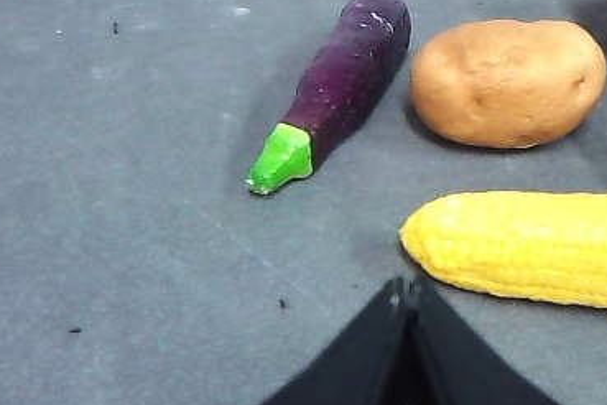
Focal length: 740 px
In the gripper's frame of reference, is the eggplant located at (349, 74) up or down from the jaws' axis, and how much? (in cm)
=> Down: 2.1 cm.
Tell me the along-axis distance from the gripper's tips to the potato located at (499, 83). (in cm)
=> 20.8 cm.
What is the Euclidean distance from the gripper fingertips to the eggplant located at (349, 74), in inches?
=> 9.4 in.
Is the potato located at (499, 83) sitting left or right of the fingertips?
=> Right.
